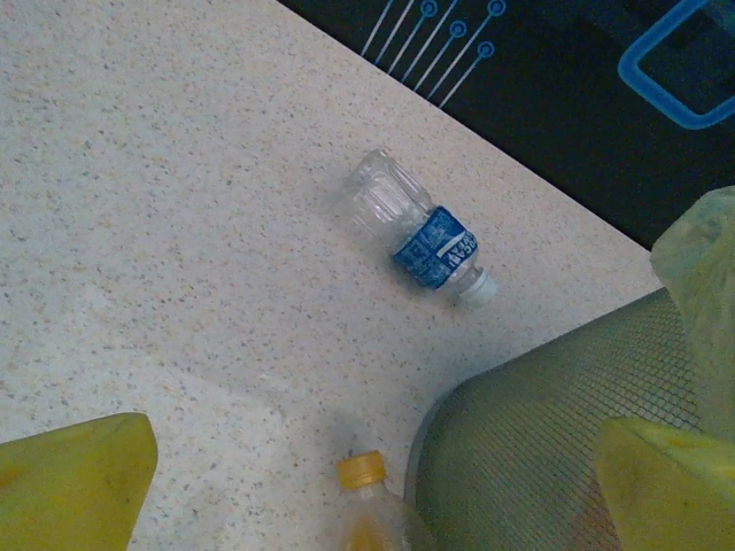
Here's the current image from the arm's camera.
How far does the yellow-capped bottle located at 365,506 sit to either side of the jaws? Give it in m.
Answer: Just about 0.004 metres to the left.
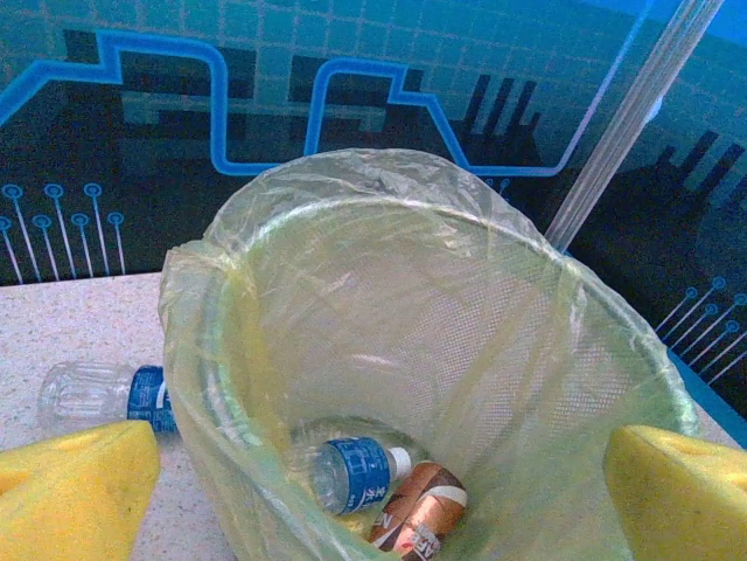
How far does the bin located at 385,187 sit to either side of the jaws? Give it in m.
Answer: Just about 0.003 metres to the right.
